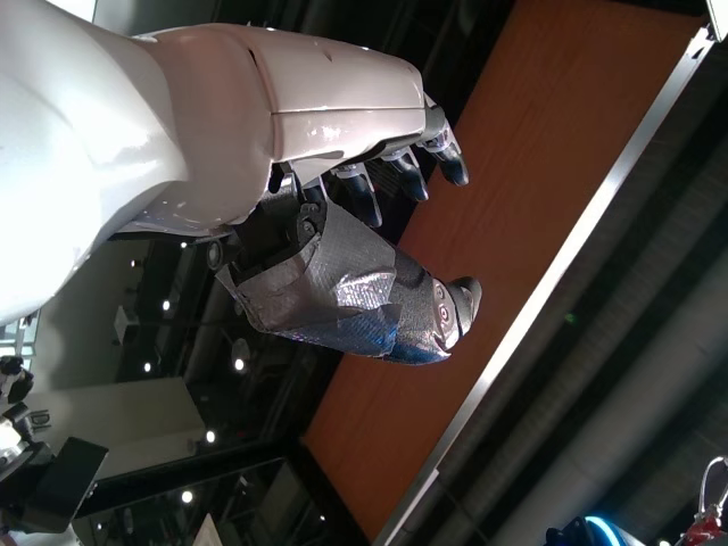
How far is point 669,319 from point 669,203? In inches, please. 24.9 in
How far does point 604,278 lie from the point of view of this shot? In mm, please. 2619 mm
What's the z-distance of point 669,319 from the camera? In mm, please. 2387 mm
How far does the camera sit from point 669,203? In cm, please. 242.9 cm
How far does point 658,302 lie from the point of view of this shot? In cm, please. 243.0 cm
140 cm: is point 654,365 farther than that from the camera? Yes
